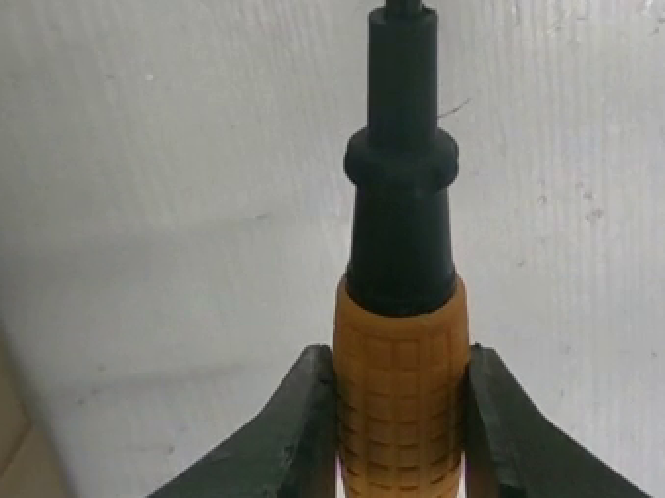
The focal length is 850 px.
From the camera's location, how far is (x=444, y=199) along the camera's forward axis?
12.4 cm

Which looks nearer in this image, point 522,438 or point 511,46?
point 522,438

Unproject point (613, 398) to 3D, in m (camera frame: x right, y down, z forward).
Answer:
(0.097, 0.052, 0.285)

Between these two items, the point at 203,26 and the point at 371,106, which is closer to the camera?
the point at 371,106

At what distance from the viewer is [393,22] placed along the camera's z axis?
112mm

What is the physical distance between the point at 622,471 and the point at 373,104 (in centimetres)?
22.9

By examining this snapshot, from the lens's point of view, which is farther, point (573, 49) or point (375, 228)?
point (573, 49)

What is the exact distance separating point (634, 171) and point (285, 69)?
4.24 inches

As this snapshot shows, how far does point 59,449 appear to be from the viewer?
306 mm

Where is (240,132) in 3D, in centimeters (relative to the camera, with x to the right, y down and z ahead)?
(-2.6, -3.4, 25.2)

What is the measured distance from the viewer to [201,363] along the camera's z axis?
0.289 metres

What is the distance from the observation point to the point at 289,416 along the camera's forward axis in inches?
4.19

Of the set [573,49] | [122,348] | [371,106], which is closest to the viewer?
[371,106]

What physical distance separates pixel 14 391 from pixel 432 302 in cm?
20.2

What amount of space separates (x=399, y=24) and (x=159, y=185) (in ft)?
0.527

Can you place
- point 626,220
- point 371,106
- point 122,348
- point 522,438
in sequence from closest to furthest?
point 522,438 → point 371,106 → point 626,220 → point 122,348

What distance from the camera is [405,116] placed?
117mm

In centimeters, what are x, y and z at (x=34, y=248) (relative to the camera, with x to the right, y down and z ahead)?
(-9.2, 0.0, 27.3)

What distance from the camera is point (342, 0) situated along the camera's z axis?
0.233m

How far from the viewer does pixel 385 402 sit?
13.3 centimetres

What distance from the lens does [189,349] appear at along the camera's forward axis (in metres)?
0.286

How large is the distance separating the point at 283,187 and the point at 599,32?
10.2cm
